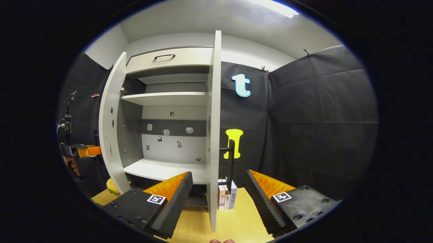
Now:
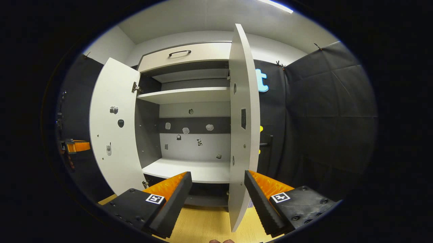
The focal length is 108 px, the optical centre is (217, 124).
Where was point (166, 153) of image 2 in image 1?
[148, 154]
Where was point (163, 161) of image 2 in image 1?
[144, 161]
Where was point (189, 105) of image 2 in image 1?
[171, 107]
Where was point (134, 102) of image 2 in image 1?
[118, 103]
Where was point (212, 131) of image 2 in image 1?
[192, 134]
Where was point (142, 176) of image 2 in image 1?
[124, 175]
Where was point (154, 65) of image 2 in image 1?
[139, 68]
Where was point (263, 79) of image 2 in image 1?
[246, 84]
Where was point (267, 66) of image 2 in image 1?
[252, 71]
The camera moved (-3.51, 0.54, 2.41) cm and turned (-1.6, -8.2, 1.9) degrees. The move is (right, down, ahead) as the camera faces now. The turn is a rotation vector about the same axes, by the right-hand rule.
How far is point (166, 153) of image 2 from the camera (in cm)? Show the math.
In image 1: (148, 154)
Lens distortion: too large to triangulate
Depth by eye ≈ 70.5 cm
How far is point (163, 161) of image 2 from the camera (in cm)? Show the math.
In image 1: (144, 161)
Lens distortion: too large to triangulate
Depth by eye ≈ 61.8 cm
